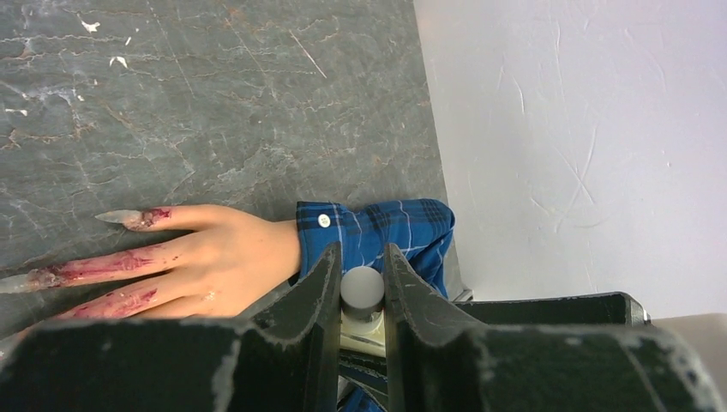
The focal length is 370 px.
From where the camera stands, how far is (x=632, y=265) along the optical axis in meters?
0.630

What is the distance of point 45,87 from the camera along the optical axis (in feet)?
0.719

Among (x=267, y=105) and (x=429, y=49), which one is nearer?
(x=267, y=105)

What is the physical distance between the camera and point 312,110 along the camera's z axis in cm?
42.9

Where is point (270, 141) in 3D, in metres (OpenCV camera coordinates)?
(-0.098, -0.065, 0.366)

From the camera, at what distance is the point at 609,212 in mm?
642

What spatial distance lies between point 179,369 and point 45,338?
0.045ft

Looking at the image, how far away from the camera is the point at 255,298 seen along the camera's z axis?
28.7 centimetres

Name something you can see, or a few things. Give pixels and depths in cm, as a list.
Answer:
- blue plaid sleeve (377,225): 42.9 cm
- nails (116,216): 22.8 cm

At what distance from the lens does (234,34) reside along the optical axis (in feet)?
1.135

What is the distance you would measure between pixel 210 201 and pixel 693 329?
30.4 cm

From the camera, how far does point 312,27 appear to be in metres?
0.450

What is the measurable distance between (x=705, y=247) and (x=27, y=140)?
0.817 meters

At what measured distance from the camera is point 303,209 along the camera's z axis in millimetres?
326

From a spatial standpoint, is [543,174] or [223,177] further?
[543,174]

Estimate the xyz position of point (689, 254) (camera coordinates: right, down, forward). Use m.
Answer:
(0.513, 0.076, 0.587)

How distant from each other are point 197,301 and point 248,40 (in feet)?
0.827

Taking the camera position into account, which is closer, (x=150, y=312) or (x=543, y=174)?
(x=150, y=312)
